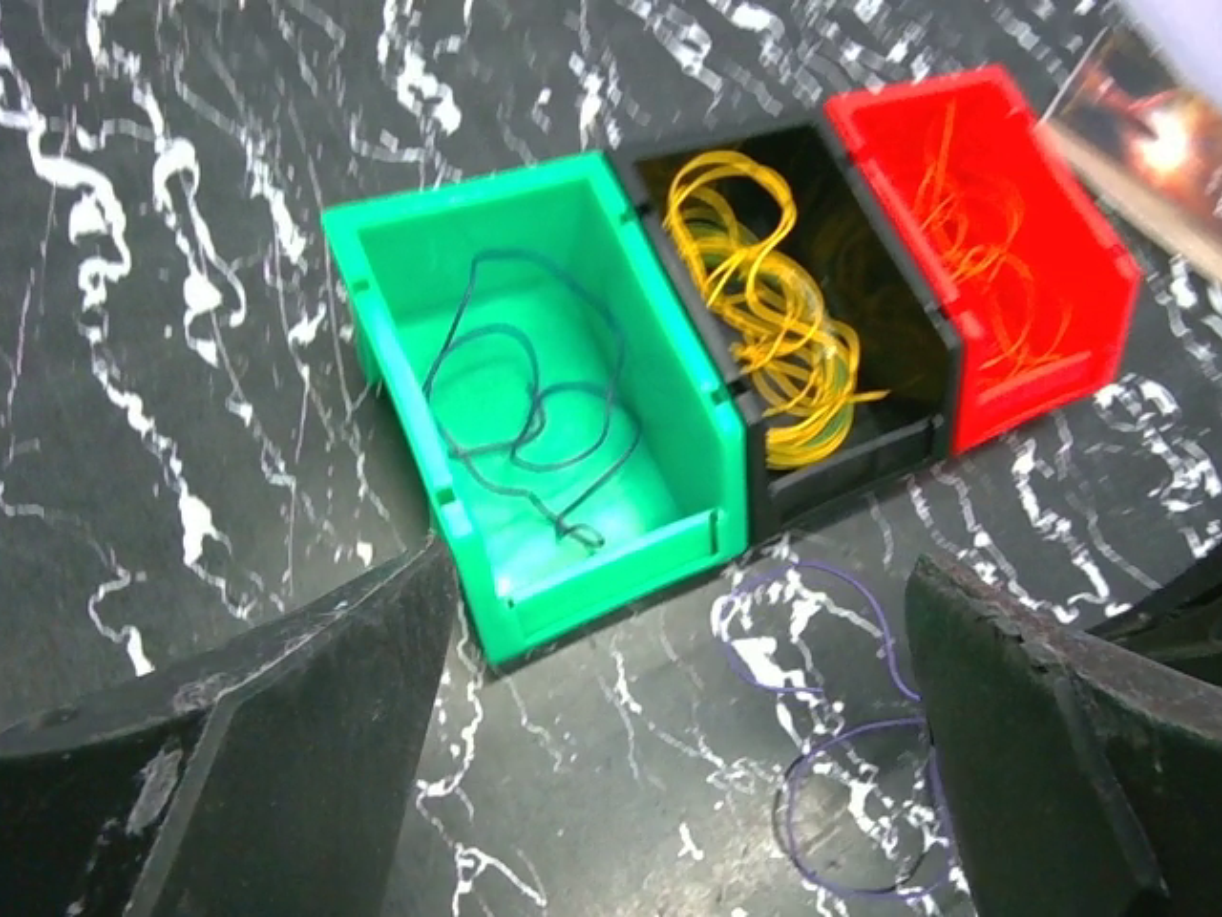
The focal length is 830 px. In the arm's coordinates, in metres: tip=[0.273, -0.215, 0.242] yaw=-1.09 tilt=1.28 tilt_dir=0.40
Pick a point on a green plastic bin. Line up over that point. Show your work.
Green plastic bin: at (550, 209)
Where the gripper would land: (537, 703)
Gap right in the picture ≈ -0.016 m
Gap up in the picture ≈ 0.201 m
Picture right, in the arm's axes = (cos(yaw), sin(yaw)) = (cos(-1.09), sin(-1.09)) = (0.462, -0.887)
Picture up, in the arm's axes = (-sin(yaw), cos(yaw)) = (0.887, 0.462)
Move = gap right × picture right + gap up × picture up = -0.016 × (0.462, -0.887) + 0.201 × (0.887, 0.462) = (0.171, 0.107) m
New position = tip + move = (0.273, -0.215) + (0.171, 0.107) = (0.444, -0.108) m
Length of the move = √(0.171² + 0.107²) = 0.202 m
Lined up before the move (within 0.02 m)? 0.202 ≥ 0.02, so no
